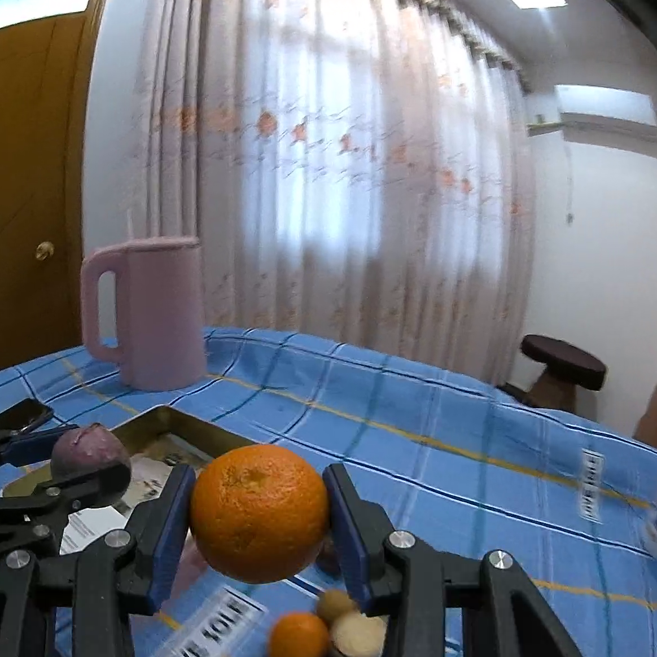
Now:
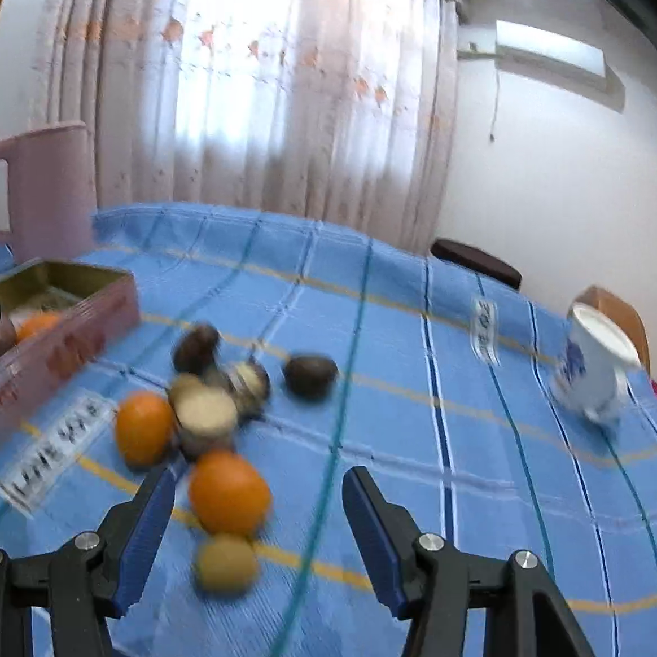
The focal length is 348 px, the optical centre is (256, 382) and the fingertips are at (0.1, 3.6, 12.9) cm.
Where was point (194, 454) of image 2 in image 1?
out of view
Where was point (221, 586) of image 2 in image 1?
out of view
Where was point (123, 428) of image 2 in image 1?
[277, 644]
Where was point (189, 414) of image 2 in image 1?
[345, 639]
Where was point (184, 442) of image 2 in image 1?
out of view
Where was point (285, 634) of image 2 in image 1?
out of view
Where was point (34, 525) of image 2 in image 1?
out of view
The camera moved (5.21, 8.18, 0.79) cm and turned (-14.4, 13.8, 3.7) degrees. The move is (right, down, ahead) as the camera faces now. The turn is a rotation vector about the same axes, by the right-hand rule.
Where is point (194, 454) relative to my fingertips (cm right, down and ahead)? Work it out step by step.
Same point in image 1: out of view, so can't triangulate
Depth: about 18.2 cm
Right of the camera = (x - centre x) * depth / focal length = (194 - 256) * 18.2 / 348 = -3.2 cm
Down from the camera = (y - centre y) * depth / focal length = (454 - 382) * 18.2 / 348 = 3.8 cm
Offset = (right, down, depth) - fingertips = (-3.2, 3.8, 18.2) - (0.1, 3.6, 12.9) = (-3.3, 0.2, 5.3) cm
Between the fingers? no
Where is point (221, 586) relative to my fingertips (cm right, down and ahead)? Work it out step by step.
Same point in image 1: out of view, so can't triangulate
Depth: about 12.3 cm
Right of the camera: about -1.4 cm
Down from the camera: about 8.3 cm
Offset = (right, down, depth) - fingertips = (-1.4, 8.3, 12.3) - (0.1, 3.6, 12.9) = (-1.5, 4.7, -0.6) cm
Between the fingers? no
